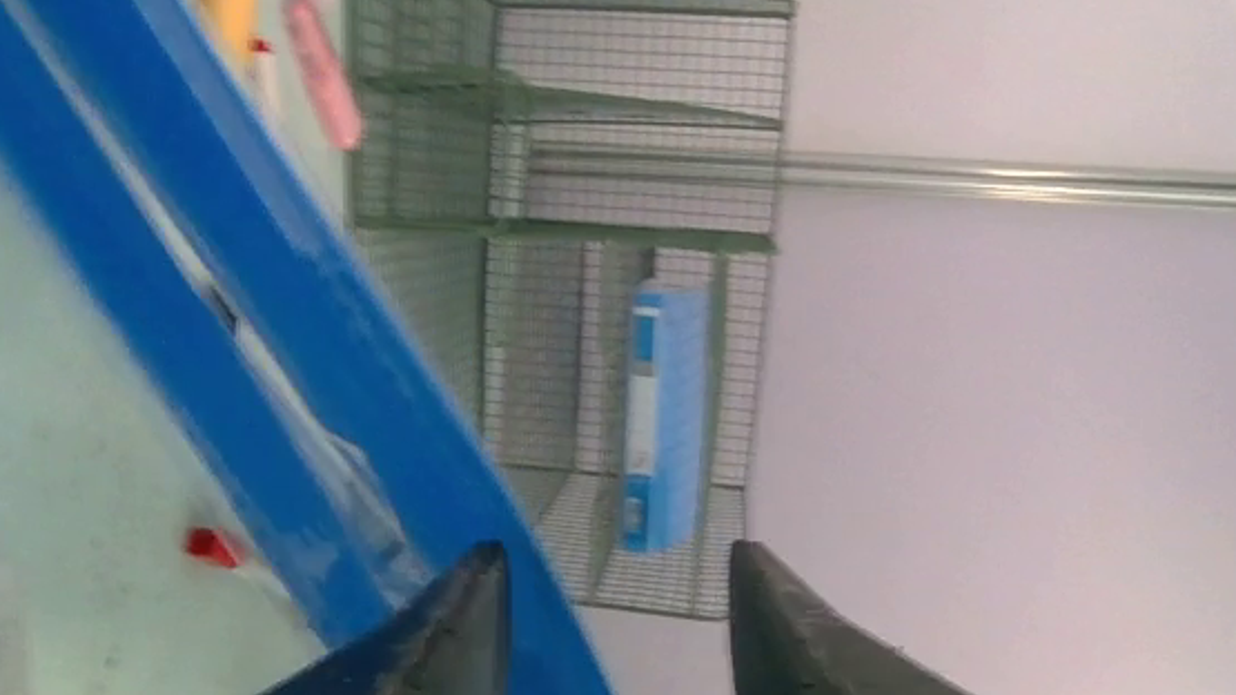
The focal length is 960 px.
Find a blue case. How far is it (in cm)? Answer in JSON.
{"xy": [666, 408], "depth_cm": 58.1}
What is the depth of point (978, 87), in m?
0.883
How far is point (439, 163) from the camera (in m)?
0.689
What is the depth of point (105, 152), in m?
0.136
